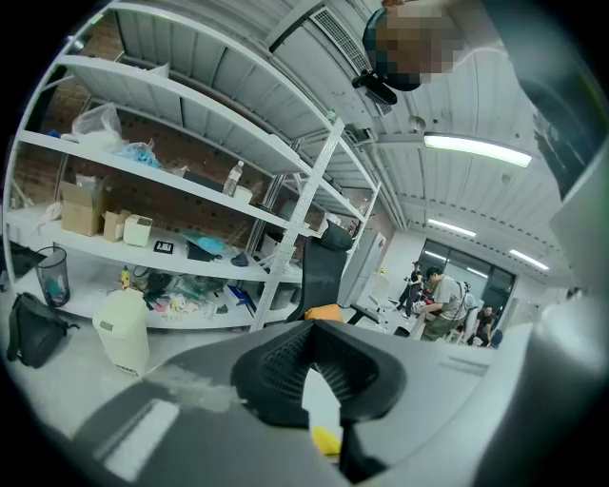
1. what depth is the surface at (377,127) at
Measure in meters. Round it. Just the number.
1.56
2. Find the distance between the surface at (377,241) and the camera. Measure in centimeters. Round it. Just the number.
220
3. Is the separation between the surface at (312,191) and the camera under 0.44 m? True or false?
False
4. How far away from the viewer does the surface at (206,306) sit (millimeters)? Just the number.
895
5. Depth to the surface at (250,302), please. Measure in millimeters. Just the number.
1261
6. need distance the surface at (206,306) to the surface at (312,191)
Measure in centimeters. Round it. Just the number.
116
